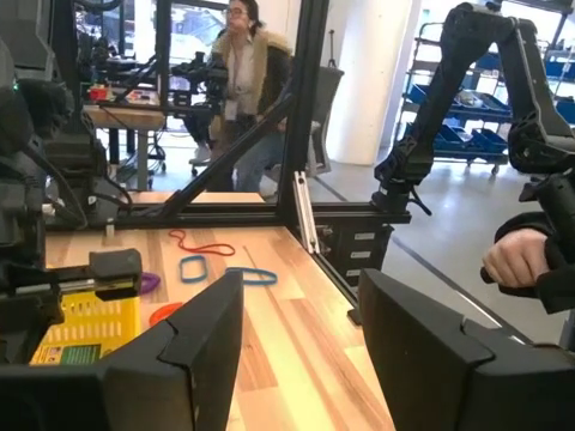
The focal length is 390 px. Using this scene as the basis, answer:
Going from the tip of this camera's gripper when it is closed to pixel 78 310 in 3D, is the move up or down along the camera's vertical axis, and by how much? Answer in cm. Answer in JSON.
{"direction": "down", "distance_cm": 7.4}

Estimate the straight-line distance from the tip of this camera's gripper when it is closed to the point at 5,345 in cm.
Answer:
21.7

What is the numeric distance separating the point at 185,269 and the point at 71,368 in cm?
52.6

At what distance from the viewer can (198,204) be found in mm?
717

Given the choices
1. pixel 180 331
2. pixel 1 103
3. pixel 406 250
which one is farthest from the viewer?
pixel 406 250

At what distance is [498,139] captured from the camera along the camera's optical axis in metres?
4.949

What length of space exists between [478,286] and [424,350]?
2.672 metres

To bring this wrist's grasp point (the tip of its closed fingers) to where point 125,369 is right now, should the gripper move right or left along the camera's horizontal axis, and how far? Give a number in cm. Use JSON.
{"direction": "left", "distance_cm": 2.1}

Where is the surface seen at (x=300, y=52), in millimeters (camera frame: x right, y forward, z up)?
(19, 625, 262)

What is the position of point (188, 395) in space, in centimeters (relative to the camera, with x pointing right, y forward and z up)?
(-1.4, 5.5, -2.6)

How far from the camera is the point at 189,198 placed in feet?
2.143

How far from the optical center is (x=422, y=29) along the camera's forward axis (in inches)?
173.13

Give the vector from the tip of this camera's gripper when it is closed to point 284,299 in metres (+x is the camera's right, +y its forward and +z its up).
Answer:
(-0.010, 0.398, -0.090)

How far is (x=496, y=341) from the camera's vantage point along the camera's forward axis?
67mm

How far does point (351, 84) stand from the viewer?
4047 mm

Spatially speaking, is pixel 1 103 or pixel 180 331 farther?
pixel 1 103

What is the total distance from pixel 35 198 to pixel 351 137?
166.33 inches

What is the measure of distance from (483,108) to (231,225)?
201.24 inches

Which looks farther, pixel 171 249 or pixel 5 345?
pixel 171 249

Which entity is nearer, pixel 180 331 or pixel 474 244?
pixel 180 331

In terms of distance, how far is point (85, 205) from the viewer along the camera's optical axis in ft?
1.968

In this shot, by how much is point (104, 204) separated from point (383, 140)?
457.2 cm

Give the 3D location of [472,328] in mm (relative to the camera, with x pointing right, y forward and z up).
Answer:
(34, 72, -21)

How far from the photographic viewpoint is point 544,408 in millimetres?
46

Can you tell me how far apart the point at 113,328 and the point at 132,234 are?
0.266 meters

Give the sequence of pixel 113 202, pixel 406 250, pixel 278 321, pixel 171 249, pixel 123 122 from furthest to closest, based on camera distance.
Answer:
pixel 406 250, pixel 123 122, pixel 113 202, pixel 171 249, pixel 278 321

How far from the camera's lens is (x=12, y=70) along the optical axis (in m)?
0.214
